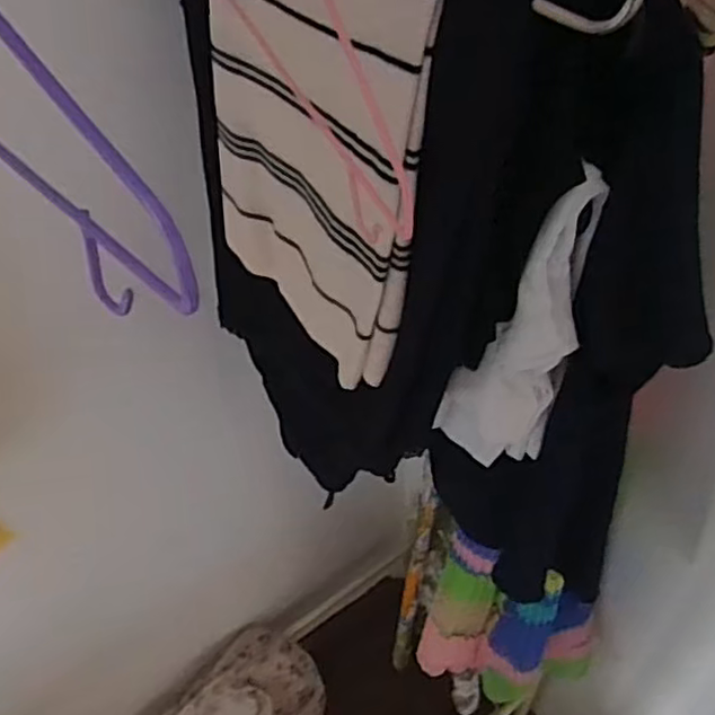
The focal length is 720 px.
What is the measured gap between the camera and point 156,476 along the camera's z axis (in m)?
1.10

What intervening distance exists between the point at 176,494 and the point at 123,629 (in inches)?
7.91

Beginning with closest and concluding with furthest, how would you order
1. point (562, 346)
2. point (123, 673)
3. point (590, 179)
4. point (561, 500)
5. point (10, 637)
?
point (590, 179)
point (562, 346)
point (561, 500)
point (10, 637)
point (123, 673)

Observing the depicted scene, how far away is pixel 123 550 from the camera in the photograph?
109.4 centimetres

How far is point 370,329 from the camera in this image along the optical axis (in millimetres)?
450

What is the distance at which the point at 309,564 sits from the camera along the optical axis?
1249 millimetres

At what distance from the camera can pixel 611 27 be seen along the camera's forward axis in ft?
0.89

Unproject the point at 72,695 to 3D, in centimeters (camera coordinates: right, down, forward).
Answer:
(-37.5, 46.1, 106.6)

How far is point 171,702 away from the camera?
1.16m

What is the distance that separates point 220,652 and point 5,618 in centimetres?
32.8

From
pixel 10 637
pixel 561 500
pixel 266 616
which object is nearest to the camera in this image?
pixel 561 500

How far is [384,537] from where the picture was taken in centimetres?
128.1

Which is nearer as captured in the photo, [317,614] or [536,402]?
[536,402]

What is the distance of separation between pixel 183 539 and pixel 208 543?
0.04 meters

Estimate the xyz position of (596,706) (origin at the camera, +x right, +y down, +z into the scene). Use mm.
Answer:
(392, 571, 1126)

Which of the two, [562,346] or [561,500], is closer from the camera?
[562,346]

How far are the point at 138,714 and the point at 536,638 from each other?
0.63 m

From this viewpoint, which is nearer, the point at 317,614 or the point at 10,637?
the point at 10,637

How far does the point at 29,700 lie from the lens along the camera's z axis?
1029 millimetres

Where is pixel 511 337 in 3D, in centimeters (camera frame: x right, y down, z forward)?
(10.3, -1.3, 46.1)

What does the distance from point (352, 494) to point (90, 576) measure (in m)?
0.40

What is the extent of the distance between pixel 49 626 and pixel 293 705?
374 mm

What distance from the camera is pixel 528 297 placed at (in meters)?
0.44
